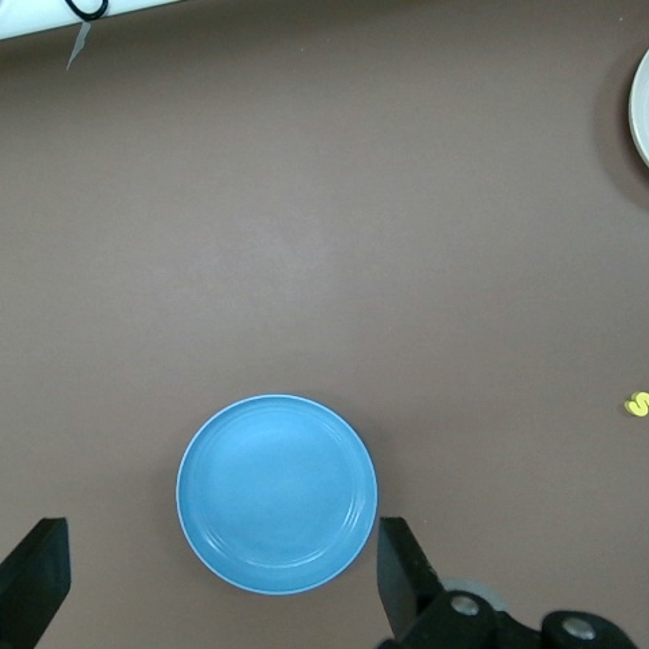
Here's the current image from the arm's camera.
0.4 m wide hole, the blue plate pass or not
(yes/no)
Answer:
yes
